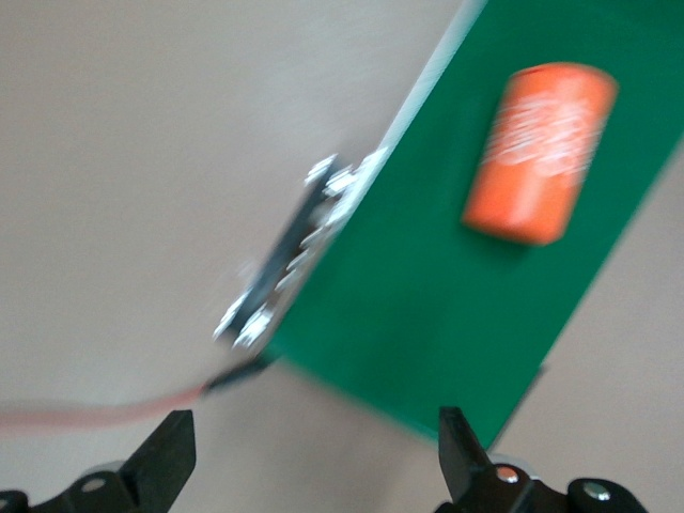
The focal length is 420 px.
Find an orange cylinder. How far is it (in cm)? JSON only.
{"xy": [540, 150], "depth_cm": 21.7}
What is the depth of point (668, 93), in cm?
23.8
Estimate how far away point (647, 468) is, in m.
0.34
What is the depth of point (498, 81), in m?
0.23
